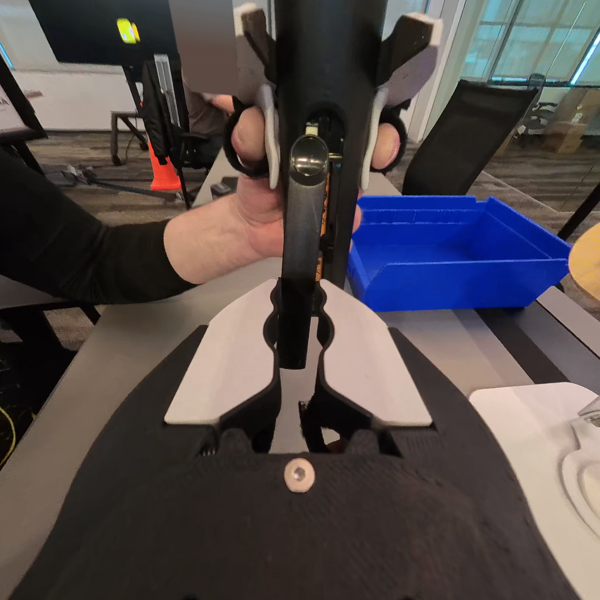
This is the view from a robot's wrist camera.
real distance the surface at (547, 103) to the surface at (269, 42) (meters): 6.27
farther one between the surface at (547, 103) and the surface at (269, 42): surface at (547, 103)
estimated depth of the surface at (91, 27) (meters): 2.44
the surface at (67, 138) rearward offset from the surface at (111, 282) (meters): 3.51
